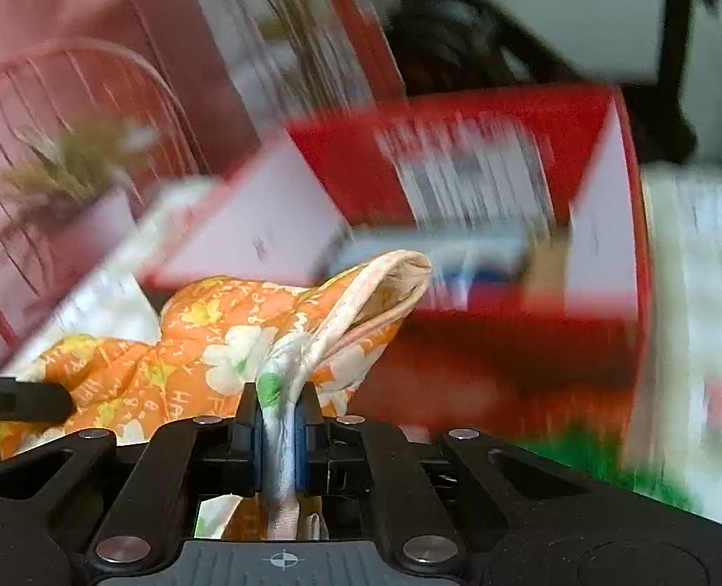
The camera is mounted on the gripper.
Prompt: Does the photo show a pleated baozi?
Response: No.

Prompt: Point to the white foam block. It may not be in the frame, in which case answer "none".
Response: none

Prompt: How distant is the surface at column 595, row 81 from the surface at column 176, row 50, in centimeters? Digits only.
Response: 70.9

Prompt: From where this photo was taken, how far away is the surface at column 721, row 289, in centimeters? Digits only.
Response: 33.9

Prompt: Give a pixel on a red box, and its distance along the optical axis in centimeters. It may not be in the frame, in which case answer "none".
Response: column 498, row 233, 44.8 cm

